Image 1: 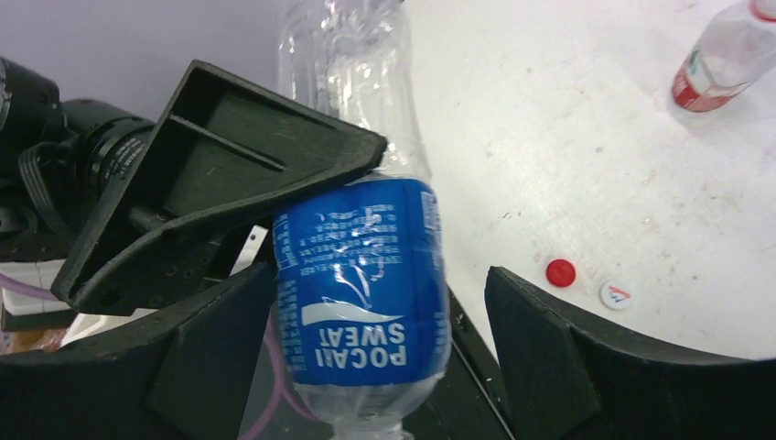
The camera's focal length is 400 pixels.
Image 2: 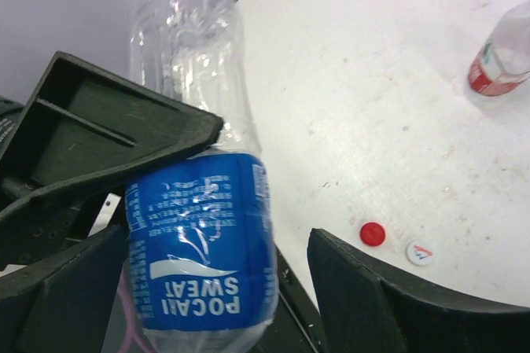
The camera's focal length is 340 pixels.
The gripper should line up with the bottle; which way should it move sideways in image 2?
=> right
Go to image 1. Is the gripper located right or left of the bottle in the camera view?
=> left
